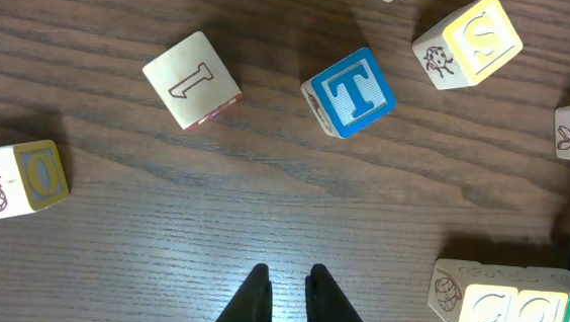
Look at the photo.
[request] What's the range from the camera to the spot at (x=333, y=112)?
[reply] About 145 mm.
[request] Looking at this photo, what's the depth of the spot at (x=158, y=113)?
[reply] About 167 mm.
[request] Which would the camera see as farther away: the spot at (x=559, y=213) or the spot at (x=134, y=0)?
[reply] The spot at (x=559, y=213).
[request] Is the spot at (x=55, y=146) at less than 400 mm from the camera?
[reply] Yes.
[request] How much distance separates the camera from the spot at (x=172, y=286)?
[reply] About 180 mm.
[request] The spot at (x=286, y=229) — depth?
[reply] About 182 mm.
